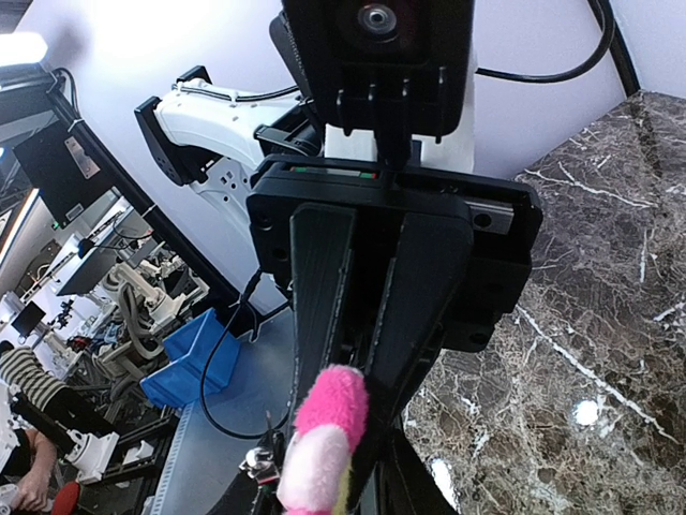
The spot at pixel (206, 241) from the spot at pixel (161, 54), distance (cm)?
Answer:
39.5 centimeters or so.
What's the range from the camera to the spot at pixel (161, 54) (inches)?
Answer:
Close to 21.8 inches.
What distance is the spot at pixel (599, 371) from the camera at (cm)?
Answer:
It's about 27.7 centimeters away.
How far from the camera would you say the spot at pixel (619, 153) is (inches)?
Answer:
18.1 inches, roughly.
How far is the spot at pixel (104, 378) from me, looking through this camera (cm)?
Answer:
The depth is 277.6 centimeters.
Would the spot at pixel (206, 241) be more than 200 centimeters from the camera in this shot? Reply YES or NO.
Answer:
NO
